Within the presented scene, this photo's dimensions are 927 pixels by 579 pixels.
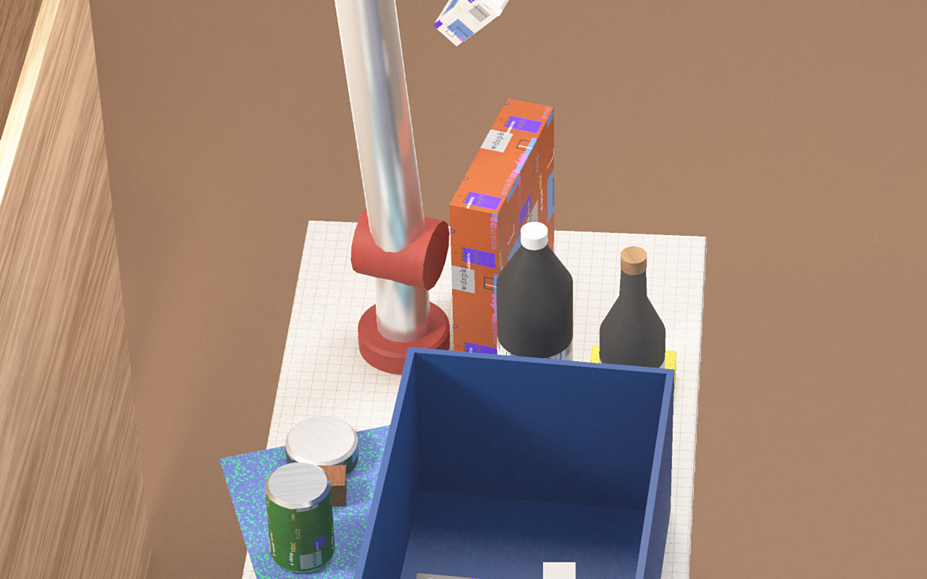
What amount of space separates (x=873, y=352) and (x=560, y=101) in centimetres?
75.9

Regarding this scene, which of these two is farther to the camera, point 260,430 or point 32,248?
point 260,430

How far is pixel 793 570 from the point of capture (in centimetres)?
482.5

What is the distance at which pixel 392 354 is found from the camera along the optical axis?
4186mm

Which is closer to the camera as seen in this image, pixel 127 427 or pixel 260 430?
pixel 127 427

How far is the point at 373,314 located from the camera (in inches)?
166.87

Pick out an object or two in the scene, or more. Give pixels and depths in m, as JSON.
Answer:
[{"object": "box", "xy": [498, 216], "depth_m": 4.000}]

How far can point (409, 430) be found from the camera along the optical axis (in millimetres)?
3922

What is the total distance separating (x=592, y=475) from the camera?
3.995m

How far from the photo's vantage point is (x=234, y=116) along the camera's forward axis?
5.613m

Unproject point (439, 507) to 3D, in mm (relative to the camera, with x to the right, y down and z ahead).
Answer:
(-27, 252, 4030)

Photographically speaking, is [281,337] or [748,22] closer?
[281,337]

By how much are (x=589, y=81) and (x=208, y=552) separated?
120.0 centimetres

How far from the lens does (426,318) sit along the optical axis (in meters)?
4.198

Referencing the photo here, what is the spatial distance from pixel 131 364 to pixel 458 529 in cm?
127.7

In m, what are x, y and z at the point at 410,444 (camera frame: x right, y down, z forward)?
(-0.060, 0.175, 3.937)

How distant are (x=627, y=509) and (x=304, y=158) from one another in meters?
1.637

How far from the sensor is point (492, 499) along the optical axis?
403.9 centimetres
